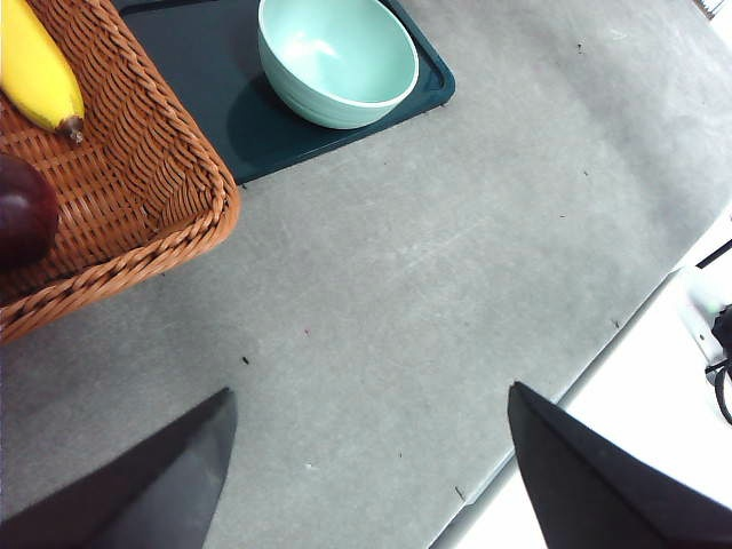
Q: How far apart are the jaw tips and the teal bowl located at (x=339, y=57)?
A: 37.6 centimeters
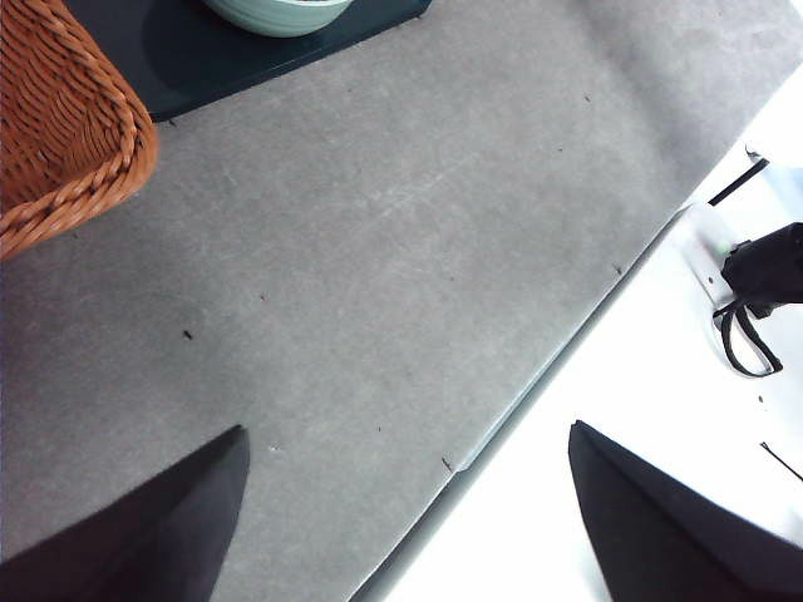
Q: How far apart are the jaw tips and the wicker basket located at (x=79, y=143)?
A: 22.6 centimeters
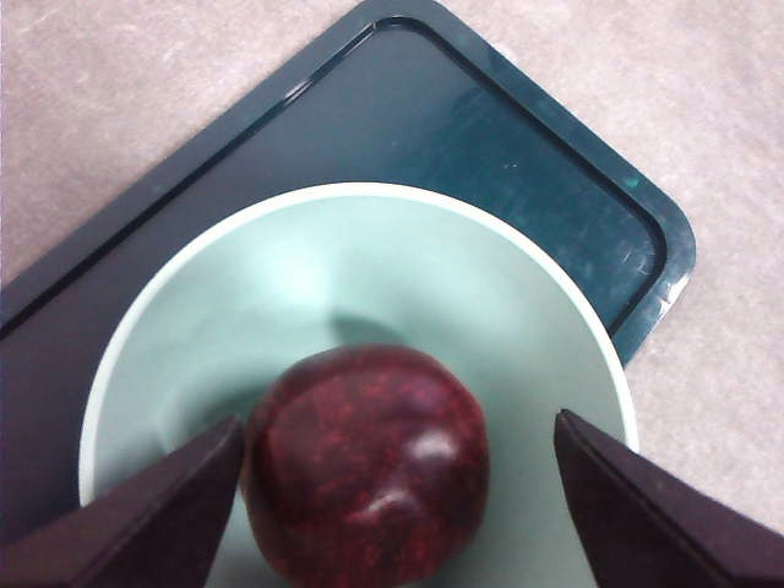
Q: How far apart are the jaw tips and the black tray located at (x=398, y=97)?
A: 13.9 centimeters
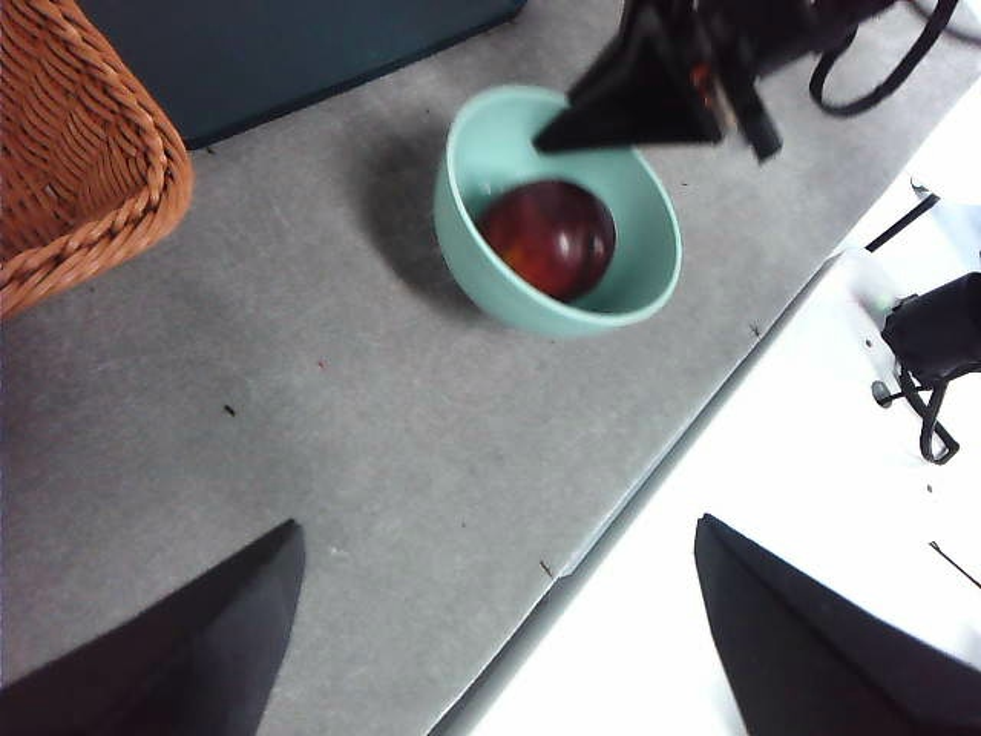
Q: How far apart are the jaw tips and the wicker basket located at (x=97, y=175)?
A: 22.6 centimeters
